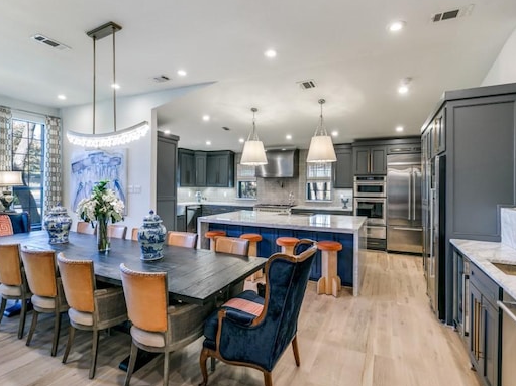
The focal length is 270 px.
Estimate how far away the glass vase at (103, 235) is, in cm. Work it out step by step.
Endpoints: (101, 217), (103, 253)
True size ≈ 37.2 cm
Size in pixels = √((103 − 101)² + (253 − 217)²) = 36 px
Distance from the camera = focal length × true size / size in pixels = 270 × 37.2 / 36 = 279.0 cm
